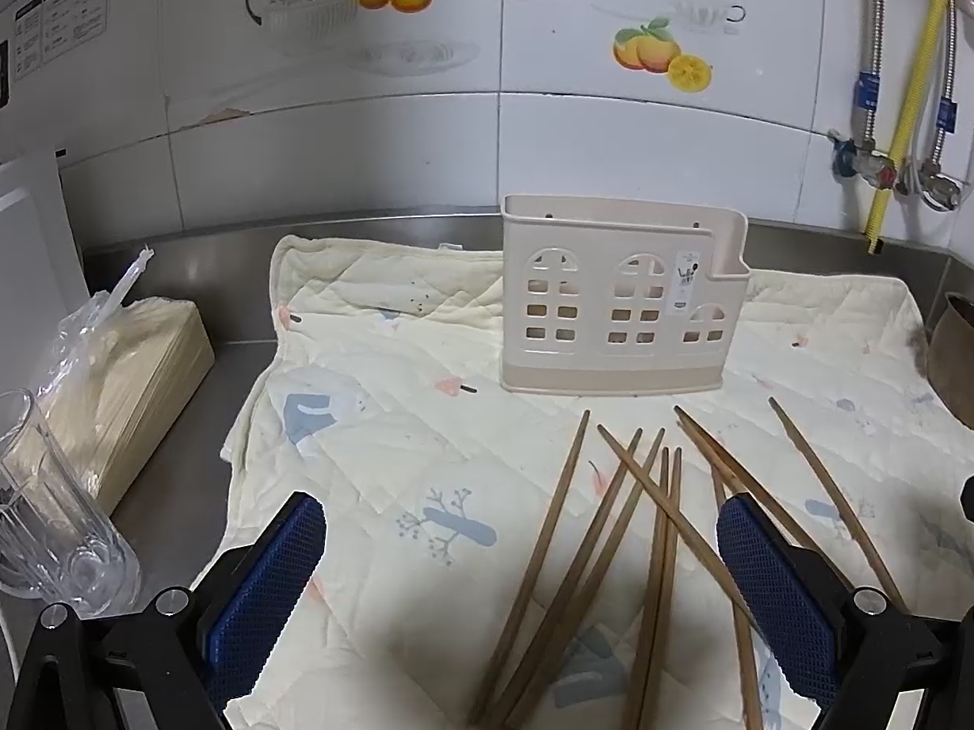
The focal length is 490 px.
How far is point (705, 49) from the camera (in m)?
0.36
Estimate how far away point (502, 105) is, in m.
0.39
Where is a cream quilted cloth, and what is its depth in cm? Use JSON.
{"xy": [382, 410], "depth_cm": 35.5}
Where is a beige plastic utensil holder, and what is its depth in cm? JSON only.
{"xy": [624, 296], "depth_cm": 34.0}
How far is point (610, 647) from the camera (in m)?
0.21
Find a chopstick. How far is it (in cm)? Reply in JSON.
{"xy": [576, 447], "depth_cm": 33.5}
